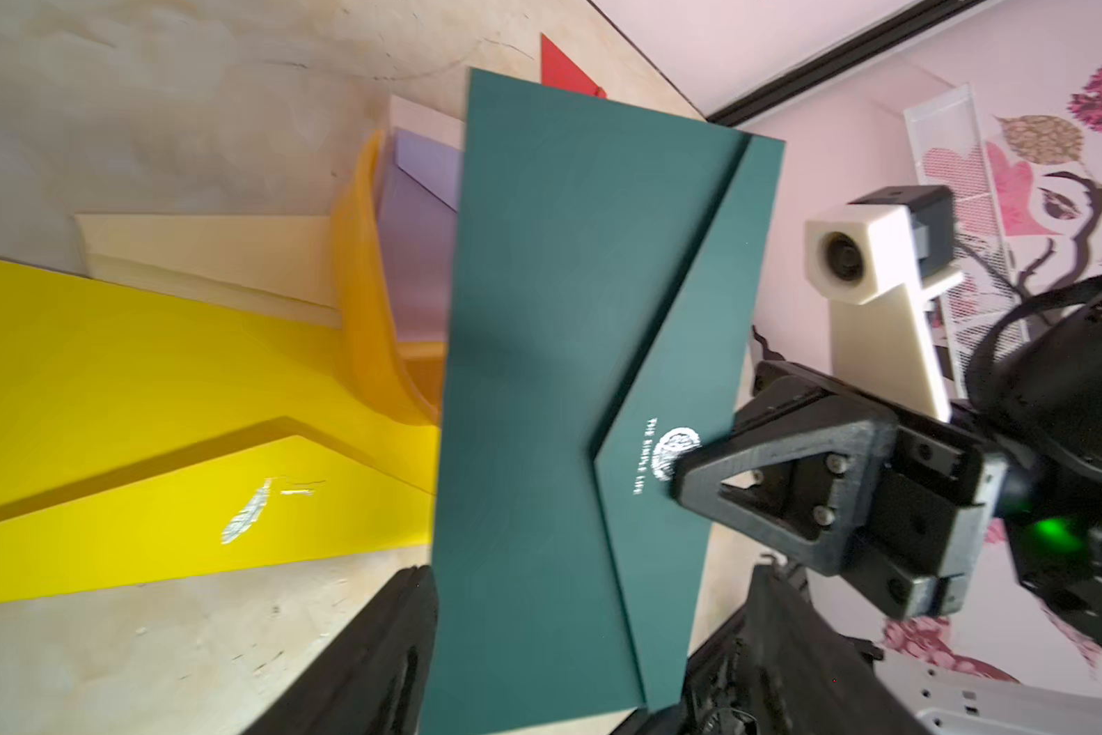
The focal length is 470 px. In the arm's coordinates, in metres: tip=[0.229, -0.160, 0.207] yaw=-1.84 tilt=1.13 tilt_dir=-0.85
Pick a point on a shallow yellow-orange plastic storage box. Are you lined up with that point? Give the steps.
Shallow yellow-orange plastic storage box: at (364, 306)
Where the gripper would land if lowered straight down: (256, 563)
Error right in the picture: about 0.007 m
Error up in the picture: about 0.108 m
Picture right, in the arm's axes = (cos(yaw), sin(yaw)) = (cos(-1.84), sin(-1.84)) = (-0.266, -0.964)
Picture up, in the arm's axes = (-sin(yaw), cos(yaw)) = (0.964, -0.266)
Move = error right * picture right + error up * picture up = 0.007 * (-0.266, -0.964) + 0.108 * (0.964, -0.266) = (0.102, -0.035) m
New position = tip + move = (0.229, -0.160) + (0.102, -0.035) = (0.331, -0.195) m
Distance to move = sqrt(0.102^2 + (-0.035)^2) = 0.108 m
Lined up (within 0.02 m)? 0.108 >= 0.02, so no
